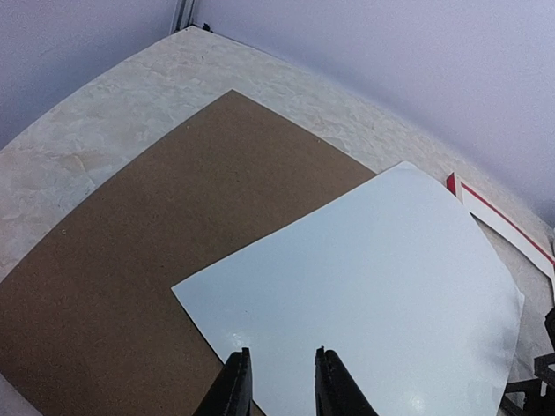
The depth at the surface at (71, 365) is fifteen centimetres.
Of the surface at (314, 232) and the surface at (142, 404), nearest the camera position is the surface at (142, 404).
From the lens, the surface at (280, 381) is about twenty centimetres away.
The 3D distance between the surface at (314, 232) and the surface at (187, 272) comes to thirteen centimetres.
From where the picture was taken, the surface at (14, 134) is about twenty-eight centimetres away.
